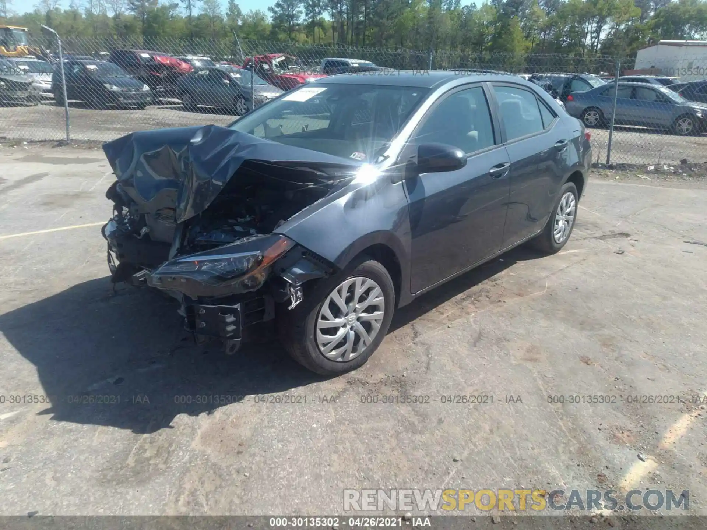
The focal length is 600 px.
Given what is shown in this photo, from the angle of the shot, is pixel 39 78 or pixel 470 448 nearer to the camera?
pixel 470 448

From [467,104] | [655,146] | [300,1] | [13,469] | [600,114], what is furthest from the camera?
[300,1]

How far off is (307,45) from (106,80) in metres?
7.38

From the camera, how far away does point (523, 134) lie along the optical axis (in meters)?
5.20

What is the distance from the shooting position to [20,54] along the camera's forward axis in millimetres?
28891

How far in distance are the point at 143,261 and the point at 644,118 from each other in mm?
16900

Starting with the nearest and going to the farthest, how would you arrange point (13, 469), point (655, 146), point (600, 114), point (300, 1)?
point (13, 469) < point (655, 146) < point (600, 114) < point (300, 1)

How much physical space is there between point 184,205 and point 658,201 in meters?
7.66

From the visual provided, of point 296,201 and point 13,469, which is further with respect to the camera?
point 296,201

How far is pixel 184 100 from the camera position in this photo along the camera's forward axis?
1758 cm

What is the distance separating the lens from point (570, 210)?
6.16 metres

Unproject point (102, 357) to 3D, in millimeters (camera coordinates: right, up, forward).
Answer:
(-1657, -613, 3934)

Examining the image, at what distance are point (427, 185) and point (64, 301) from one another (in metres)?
3.00

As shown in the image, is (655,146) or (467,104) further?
(655,146)

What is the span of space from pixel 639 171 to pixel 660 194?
1919 mm

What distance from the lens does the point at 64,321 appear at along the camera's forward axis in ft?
14.5

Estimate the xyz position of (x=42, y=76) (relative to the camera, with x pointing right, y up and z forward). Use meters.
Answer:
(-10.19, 6.19, 19.53)

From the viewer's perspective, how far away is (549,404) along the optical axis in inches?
140

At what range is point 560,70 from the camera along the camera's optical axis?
24.9m

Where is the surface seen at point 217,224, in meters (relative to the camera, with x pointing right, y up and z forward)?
(-0.86, 0.25, 3.77)

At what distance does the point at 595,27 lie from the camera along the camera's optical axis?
220ft

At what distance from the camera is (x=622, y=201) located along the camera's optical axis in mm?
8742

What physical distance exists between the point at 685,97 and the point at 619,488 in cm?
1945
